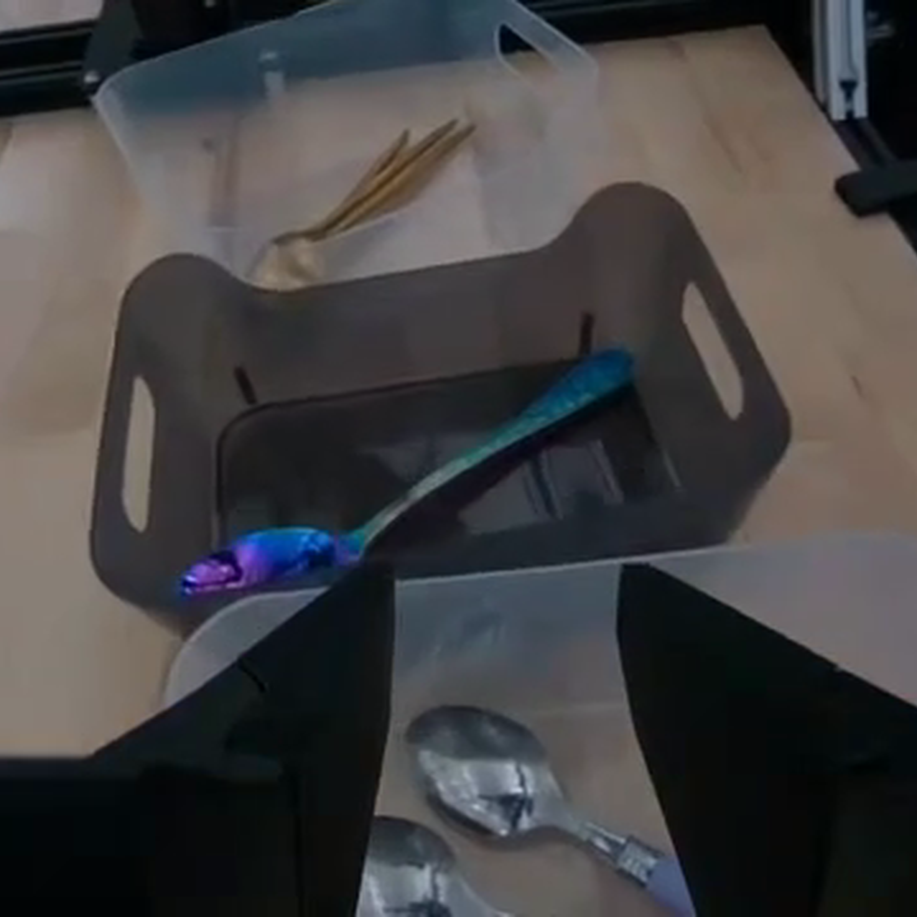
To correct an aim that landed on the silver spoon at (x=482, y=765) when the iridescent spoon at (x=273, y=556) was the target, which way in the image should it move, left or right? left
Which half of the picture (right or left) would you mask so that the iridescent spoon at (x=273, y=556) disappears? left
